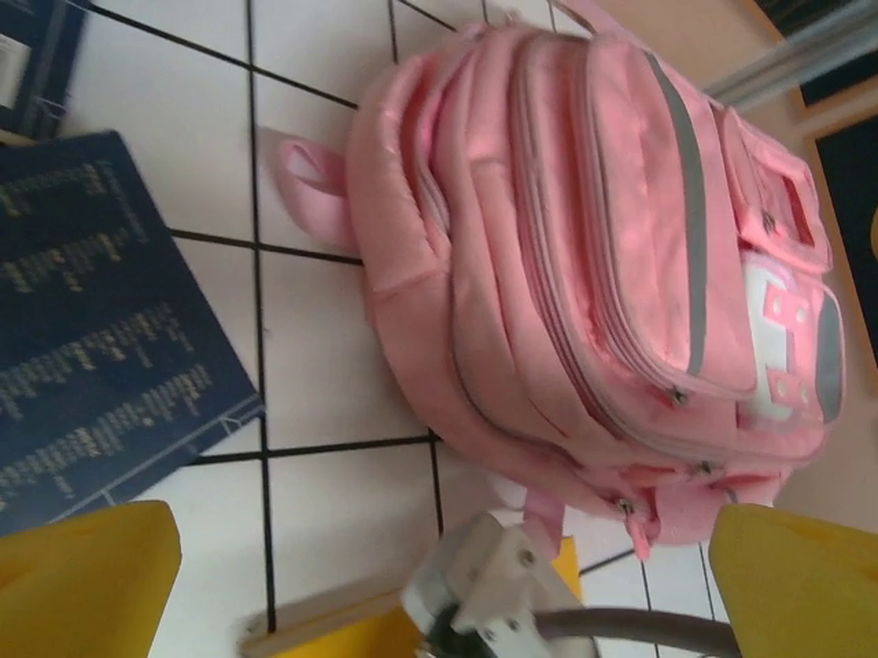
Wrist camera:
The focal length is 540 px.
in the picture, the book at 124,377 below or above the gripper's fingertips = above
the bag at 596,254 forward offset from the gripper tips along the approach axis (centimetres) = 19
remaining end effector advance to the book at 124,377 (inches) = 4
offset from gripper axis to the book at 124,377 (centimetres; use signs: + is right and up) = [-12, -3]
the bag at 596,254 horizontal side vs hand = right
